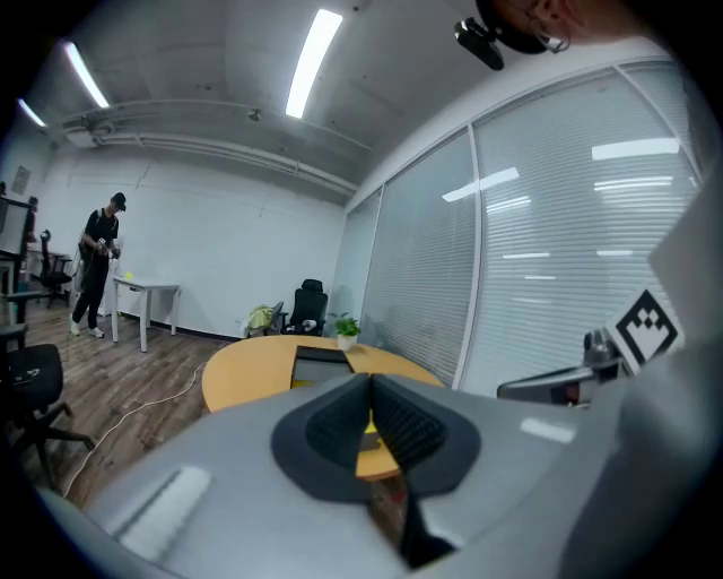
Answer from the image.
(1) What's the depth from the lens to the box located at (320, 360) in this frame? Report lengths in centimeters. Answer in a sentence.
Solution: The range from the camera to the box located at (320, 360) is 60 centimeters.
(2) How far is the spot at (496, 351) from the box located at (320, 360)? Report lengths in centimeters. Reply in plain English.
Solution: Straight-line distance, the spot at (496, 351) to the box located at (320, 360): 74 centimeters.
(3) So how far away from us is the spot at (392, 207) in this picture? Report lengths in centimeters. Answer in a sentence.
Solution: The spot at (392, 207) lies at roughly 156 centimeters from the camera.
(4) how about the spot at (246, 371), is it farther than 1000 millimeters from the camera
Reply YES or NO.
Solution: NO
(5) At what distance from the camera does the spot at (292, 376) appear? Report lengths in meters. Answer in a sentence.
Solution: Relative to the camera, the spot at (292, 376) sits at a depth of 0.45 meters.
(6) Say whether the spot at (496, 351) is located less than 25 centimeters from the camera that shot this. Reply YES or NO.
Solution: NO
